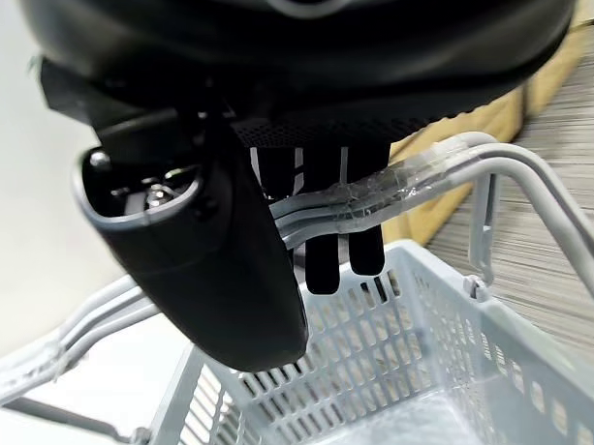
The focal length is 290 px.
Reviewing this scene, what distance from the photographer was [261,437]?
317mm

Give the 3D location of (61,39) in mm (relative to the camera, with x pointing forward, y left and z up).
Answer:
(46, 36, 28)

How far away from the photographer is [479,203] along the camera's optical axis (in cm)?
13.7

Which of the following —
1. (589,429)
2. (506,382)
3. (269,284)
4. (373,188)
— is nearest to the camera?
(269,284)

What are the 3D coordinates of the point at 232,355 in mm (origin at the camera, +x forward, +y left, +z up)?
(79, 18, -37)

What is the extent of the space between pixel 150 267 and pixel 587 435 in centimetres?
23.5

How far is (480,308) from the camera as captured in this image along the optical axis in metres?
0.213

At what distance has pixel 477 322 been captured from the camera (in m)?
0.219

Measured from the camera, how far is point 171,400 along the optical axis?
0.835 feet

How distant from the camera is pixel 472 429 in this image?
0.930 ft

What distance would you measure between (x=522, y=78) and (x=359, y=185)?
0.049 m

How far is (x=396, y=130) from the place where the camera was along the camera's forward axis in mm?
73

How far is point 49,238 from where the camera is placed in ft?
2.770

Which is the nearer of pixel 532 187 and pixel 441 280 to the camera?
pixel 532 187

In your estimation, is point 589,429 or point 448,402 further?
point 448,402

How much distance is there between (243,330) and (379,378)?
0.330m

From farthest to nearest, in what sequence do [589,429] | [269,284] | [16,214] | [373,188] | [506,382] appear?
[16,214] → [506,382] → [589,429] → [373,188] → [269,284]

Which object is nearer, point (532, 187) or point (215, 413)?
point (532, 187)

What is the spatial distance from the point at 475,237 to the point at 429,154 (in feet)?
0.253

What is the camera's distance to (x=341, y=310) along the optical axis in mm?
344

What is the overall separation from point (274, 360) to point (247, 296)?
0.029 m

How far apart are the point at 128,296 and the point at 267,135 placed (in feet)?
0.286

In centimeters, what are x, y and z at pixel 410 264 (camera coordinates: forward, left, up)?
(30.5, -11.9, -4.4)
